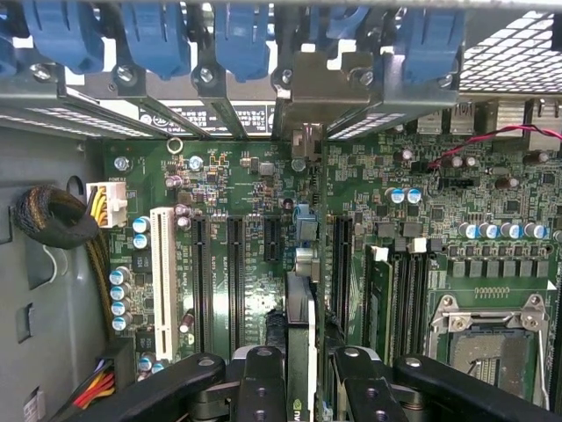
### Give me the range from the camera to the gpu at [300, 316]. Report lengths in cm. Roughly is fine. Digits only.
13

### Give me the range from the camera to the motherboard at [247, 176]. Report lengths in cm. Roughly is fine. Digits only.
20

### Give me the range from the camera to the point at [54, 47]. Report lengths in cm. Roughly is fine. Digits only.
7

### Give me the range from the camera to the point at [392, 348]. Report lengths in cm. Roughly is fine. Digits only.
21

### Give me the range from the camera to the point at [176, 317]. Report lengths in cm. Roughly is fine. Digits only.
20

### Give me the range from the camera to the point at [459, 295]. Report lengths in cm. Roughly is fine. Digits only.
21

